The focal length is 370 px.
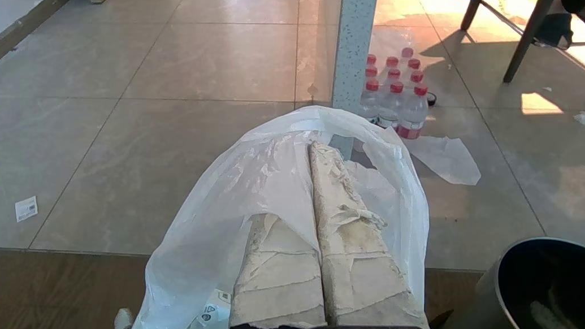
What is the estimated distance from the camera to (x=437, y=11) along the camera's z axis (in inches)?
71.50

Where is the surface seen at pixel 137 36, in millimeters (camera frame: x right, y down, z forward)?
(-685, -562, 1587)

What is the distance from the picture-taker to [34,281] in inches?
29.83

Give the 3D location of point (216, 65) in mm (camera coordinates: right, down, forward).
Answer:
(-299, -379, 1409)

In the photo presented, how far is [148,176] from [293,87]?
596 mm

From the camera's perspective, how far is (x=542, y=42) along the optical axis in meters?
1.255

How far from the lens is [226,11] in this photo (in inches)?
70.26

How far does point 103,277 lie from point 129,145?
438mm

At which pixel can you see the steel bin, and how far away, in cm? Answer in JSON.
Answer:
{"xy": [482, 315], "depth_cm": 51.8}

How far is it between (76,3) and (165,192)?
4.920 feet

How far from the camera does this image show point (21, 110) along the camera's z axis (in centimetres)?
118.6

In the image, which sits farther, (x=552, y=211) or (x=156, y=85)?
(x=156, y=85)

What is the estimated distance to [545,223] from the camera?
927mm

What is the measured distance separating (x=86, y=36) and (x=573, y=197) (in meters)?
1.872

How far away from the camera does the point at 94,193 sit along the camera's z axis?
3.080 feet

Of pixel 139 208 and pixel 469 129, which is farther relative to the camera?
pixel 469 129

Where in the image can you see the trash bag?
(228, 207)

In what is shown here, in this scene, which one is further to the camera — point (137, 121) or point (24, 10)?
point (24, 10)

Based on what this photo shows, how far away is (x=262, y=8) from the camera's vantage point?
1809 millimetres
